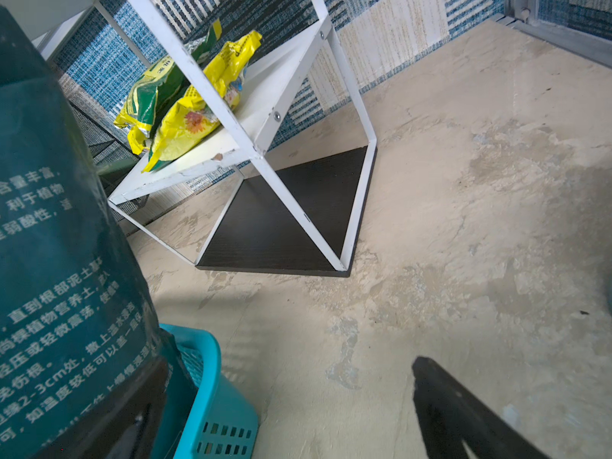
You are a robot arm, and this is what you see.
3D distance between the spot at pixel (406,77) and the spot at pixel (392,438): 49.8 cm
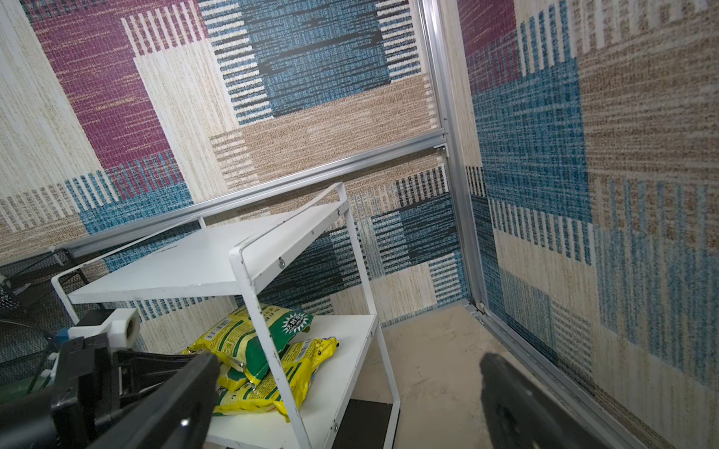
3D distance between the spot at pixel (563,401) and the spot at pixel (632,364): 11.2 cm
